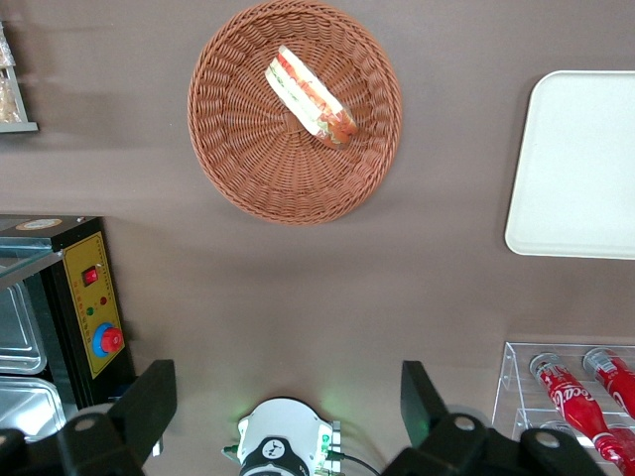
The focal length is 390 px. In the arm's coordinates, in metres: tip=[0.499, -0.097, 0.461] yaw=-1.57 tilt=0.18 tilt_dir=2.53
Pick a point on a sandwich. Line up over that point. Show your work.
Sandwich: pixel (309, 95)
Where the gripper would land: (340, 188)
Offset right in the image ≈ -0.035 m
Offset up in the image ≈ 0.127 m
Image right, in the arm's axes = (cos(yaw), sin(yaw)) = (cos(-1.57), sin(-1.57)) = (0.001, -1.000)
Image up, in the arm's axes = (-sin(yaw), cos(yaw)) = (1.000, 0.001)
Move = offset right * image right + offset up * image up = -0.035 * (0.001, -1.000) + 0.127 * (1.000, 0.001) = (0.127, 0.035) m
Goal = tip + move = (0.499, -0.097) + (0.127, 0.035) = (0.626, -0.062) m
Length of the move = sqrt(0.127^2 + 0.035^2) = 0.132 m
Lined up to begin with (within 0.02 m)? 0.132 >= 0.02, so no
